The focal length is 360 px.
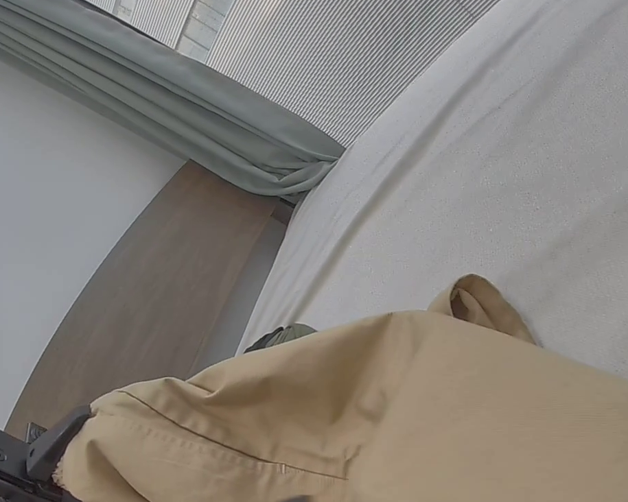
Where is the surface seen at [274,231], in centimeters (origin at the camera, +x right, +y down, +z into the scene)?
(-15.0, -7.5, 139.0)

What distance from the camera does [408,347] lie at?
21.9 cm

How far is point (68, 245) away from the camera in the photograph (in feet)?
3.430

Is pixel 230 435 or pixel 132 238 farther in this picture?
pixel 132 238

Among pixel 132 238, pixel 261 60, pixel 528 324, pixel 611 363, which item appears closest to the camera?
pixel 611 363

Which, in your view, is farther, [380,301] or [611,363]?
[380,301]

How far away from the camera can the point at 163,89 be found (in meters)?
1.236

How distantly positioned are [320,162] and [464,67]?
765mm

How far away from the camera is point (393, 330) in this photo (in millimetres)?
240

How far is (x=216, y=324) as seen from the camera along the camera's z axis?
42.88 inches

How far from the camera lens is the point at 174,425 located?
0.220m

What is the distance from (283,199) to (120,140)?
2.274ft

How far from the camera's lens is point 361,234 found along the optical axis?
22.69 inches

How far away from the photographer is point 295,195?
1.468 metres

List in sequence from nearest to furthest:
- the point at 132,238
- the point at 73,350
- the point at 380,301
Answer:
1. the point at 380,301
2. the point at 73,350
3. the point at 132,238

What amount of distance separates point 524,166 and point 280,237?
45.26 inches

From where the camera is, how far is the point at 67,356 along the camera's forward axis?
2.790 feet

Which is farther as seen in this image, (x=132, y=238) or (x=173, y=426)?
(x=132, y=238)

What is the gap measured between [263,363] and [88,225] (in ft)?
3.724

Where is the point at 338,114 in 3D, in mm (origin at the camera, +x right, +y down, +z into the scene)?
(79, -514, 1325)

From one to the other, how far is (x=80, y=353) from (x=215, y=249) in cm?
53.5

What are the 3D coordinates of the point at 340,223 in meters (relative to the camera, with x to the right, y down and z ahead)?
(0.054, -0.058, 0.741)

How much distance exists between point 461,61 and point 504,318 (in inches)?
27.54
